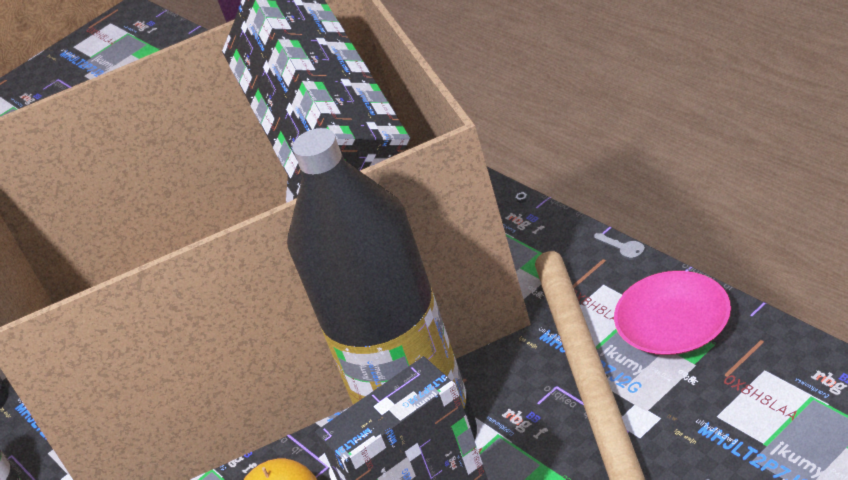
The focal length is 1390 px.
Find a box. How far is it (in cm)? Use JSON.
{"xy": [309, 82], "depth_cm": 111.8}
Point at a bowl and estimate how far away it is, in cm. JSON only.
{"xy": [672, 312], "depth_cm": 117.0}
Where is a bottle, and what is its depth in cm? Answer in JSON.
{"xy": [364, 273], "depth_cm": 96.4}
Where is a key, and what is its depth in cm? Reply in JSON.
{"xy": [624, 248], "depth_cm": 124.4}
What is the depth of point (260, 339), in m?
1.110
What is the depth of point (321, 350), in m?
1.139
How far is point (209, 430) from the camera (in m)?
1.145
